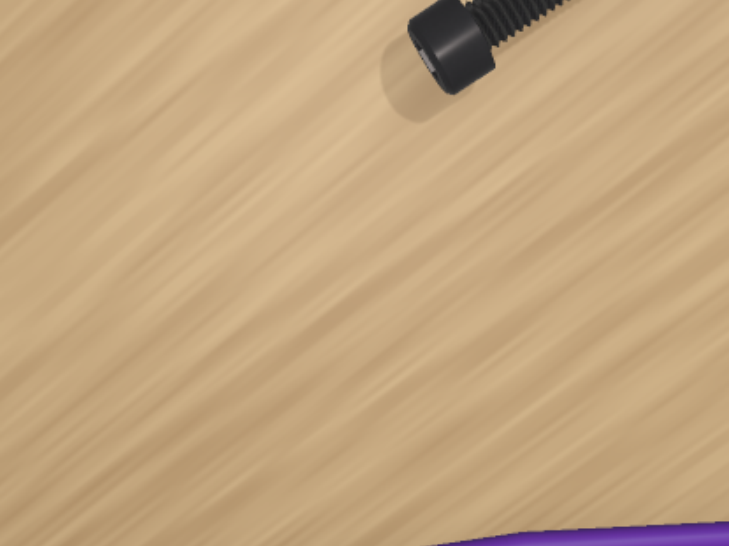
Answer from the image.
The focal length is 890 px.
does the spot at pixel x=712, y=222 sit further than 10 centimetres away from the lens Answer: Yes
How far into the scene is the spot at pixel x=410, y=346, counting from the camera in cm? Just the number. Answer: 18
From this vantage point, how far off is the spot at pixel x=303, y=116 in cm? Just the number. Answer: 17
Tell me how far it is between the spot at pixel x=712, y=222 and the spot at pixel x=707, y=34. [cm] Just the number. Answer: 4
